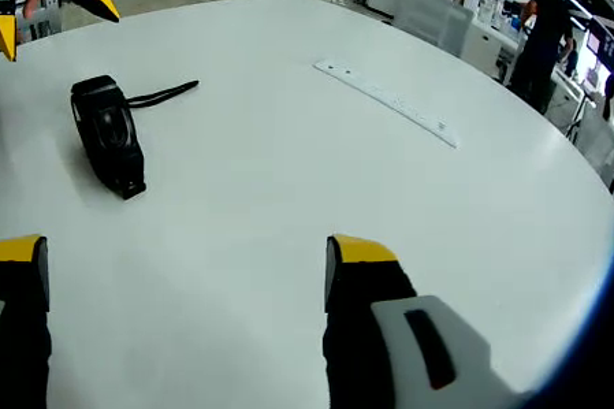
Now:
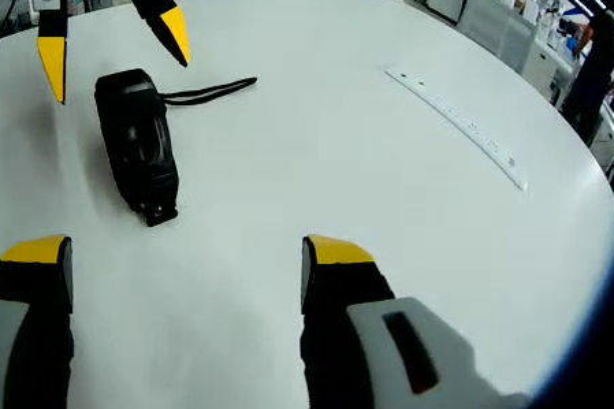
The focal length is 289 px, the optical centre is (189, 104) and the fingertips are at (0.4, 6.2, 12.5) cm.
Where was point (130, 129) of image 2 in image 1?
[105, 114]
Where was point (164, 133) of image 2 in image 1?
[130, 121]
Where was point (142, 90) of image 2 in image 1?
[109, 90]
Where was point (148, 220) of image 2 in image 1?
[123, 193]
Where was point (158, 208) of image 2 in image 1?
[130, 182]
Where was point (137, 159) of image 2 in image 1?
[111, 143]
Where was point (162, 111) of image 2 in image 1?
[126, 105]
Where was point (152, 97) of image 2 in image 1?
[117, 94]
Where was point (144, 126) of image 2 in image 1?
[115, 115]
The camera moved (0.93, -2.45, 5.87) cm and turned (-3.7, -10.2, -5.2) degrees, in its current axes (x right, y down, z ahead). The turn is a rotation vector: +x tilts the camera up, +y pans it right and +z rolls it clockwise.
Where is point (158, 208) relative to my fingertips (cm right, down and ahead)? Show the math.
Match in image 1: (130, 182)
Lens distortion: small
Corrected for the turn = (130, 182) rotated by (3.7, 10.2, 5.2) degrees = (177, 158)
Parallax in y = 158 − 208 = -50 px
Pixels from centre = 158 − 104 = 54 px
Depth = (focal length × move down − pixels from centre × move ahead) ÷ parallax = (289 × (-2.45) − 54 × 5.87) ÷ (-50) = (-708.05 − 316.98) ÷ (-50) = -1025.03 ÷ (-50) = 20.5 cm
Right of the camera ≈ -2.2 cm
Down from the camera ≈ 7.7 cm
From the fingertips = (right, down, depth) − fingertips = (-2.2, 7.7, 20.5) − (0.4, 6.2, 12.5) = (-2.6, 1.5, 8.0) cm
Between the fingers? no
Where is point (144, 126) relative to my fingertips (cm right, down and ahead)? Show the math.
Match in image 1: (115, 115)
Lens distortion: small
Corrected for the turn = (115, 115) rotated by (3.7, 10.2, 5.2) degrees = (168, 92)
Parallax in y = 92 − 126 = -34 px
Pixels from centre = 92 − 104 = -12 px
Depth = (focal length × move down − pixels from centre × move ahead) ÷ parallax = (289 × (-2.45) − (-12) × 5.87) ÷ (-34) = (-708.05 − (-70.44)) ÷ (-34) = -637.61 ÷ (-34) = 18.8 cm
Right of the camera = (x − centre x) × depth ÷ focal length = (144 − 189) × 18.8 ÷ 289 = -2.9 cm
Down from the camera = (y − centre y) × depth ÷ focal length = (126 − 104) × 18.8 ÷ 289 = 1.4 cm
From the fingertips = (right, down, depth) − fingertips = (-2.9, 1.4, 18.8) − (0.4, 6.2, 12.5) = (-3.3, -4.8, 6.3) cm
Between the fingers? no
